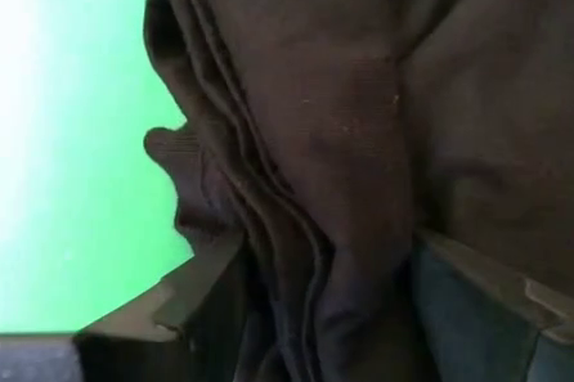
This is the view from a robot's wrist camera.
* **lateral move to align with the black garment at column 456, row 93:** Right 3.7cm.
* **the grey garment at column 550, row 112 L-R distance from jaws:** Right 6.4cm.
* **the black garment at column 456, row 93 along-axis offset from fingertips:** 2.4cm.
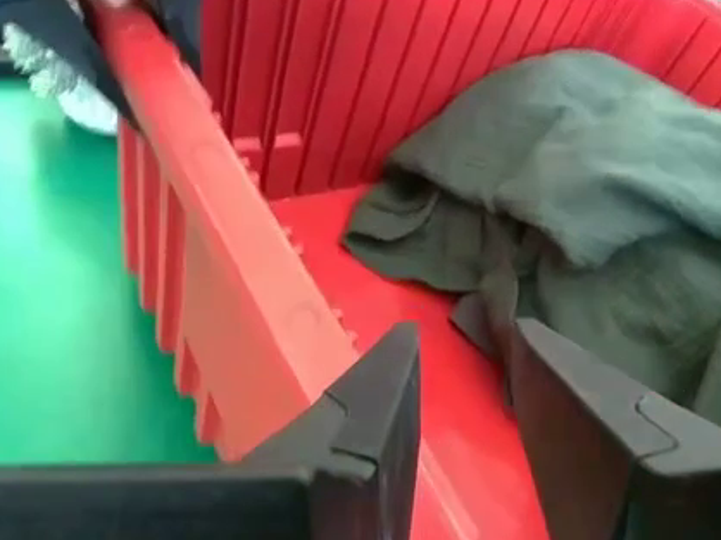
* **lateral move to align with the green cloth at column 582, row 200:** Right 9.5cm.
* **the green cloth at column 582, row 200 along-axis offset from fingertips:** 22.3cm.
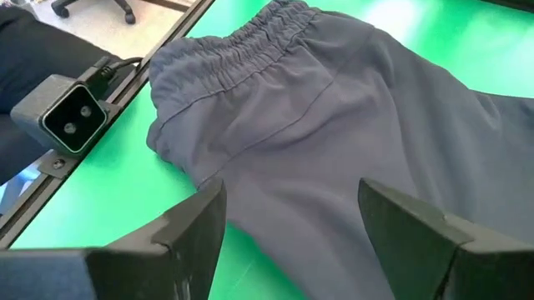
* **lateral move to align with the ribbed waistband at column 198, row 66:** Left 5.6cm.
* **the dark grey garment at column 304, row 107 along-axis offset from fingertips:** 12.1cm.
